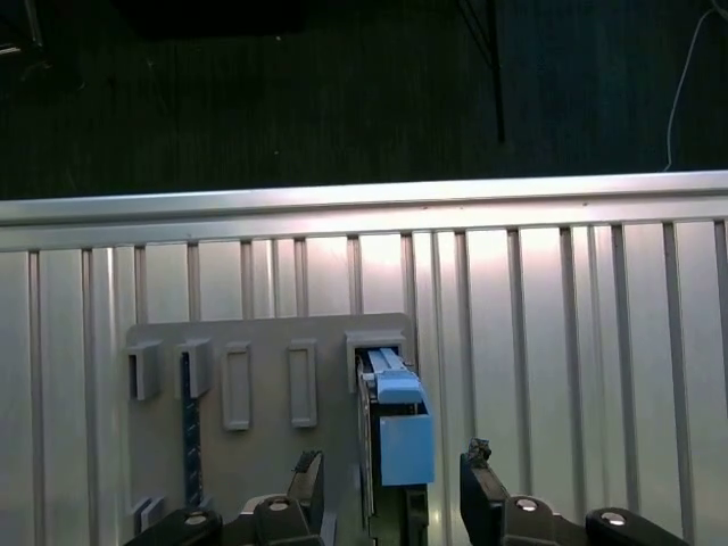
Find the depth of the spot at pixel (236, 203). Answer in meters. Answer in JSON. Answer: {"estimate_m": 0.332}
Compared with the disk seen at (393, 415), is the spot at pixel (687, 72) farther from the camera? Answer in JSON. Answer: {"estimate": true}
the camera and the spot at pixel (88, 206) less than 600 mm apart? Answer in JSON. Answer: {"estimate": true}
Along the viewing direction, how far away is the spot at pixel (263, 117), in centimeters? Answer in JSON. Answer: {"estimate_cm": 114.8}
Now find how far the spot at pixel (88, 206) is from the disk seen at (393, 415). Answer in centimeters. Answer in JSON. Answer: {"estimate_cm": 28.5}
